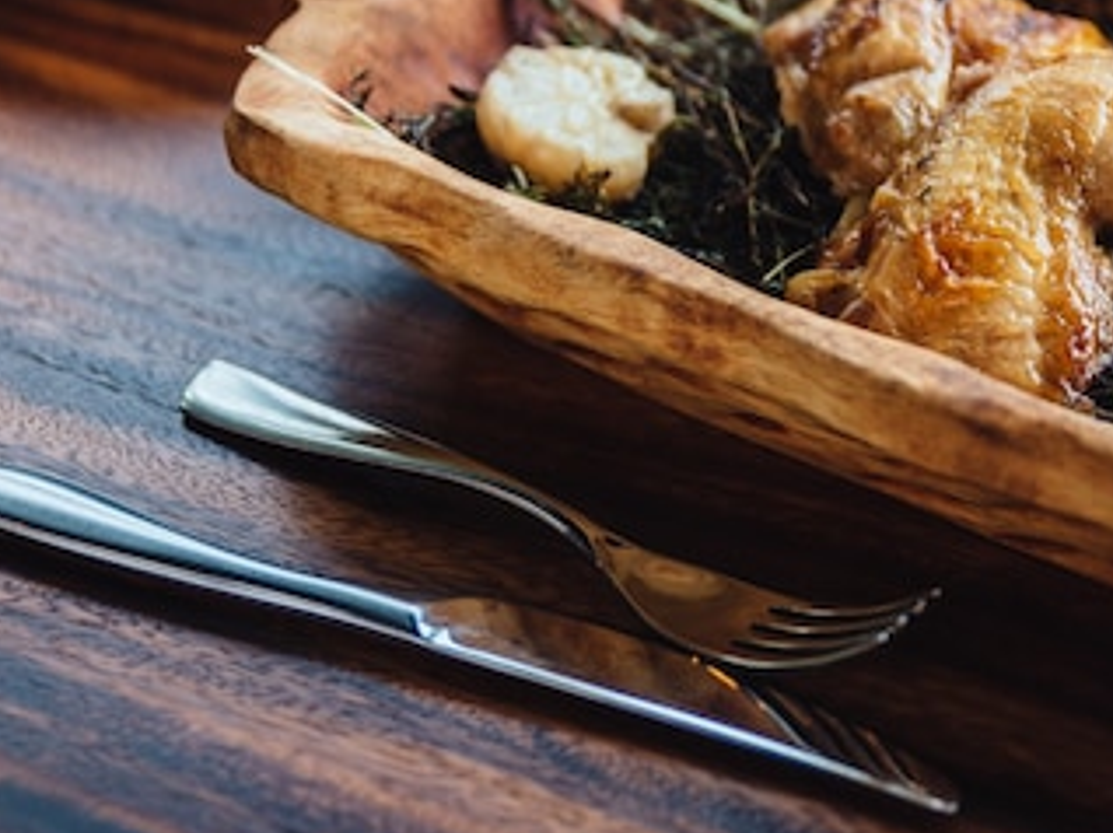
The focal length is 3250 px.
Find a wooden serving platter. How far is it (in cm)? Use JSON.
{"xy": [1041, 449], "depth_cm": 64.4}
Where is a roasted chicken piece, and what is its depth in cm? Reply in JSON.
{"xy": [1027, 183], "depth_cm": 73.6}
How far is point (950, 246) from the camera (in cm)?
72.1
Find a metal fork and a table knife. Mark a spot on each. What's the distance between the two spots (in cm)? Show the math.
Metal fork: at (628, 565), depth ~ 70.0 cm
Table knife: at (463, 635), depth ~ 68.6 cm
Gap in the image plane ~ 3.6 cm
Depth gap = 70.0 - 68.6 = 1.4 cm
Distance = sqrt(gap in the image plane**2 + depth gap**2) = sqrt(3.6**2 + 1.4**2) = 3.9 cm
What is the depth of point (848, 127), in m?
0.781
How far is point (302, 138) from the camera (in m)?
0.731
